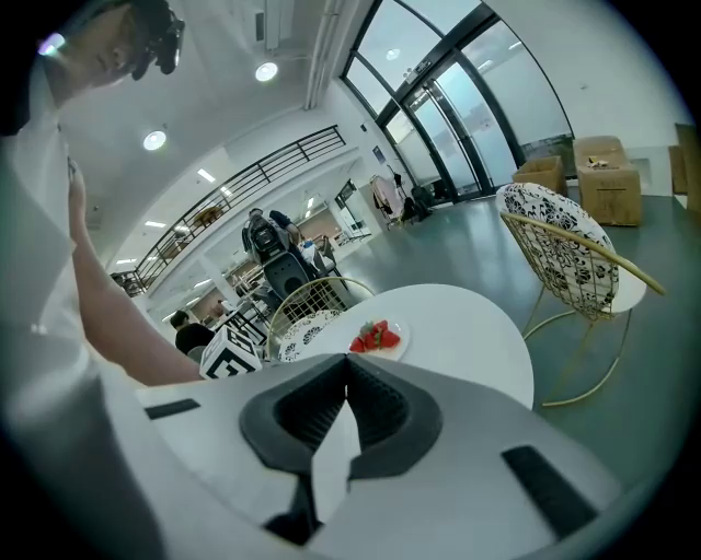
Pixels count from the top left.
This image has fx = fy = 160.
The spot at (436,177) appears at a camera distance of 314.3 cm.
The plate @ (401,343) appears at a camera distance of 28.0 cm.
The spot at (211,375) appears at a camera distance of 16.2 cm.
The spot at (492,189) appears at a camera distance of 225.0 cm.
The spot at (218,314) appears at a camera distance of 207.3 cm.
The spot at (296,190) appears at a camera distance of 412.6 cm.
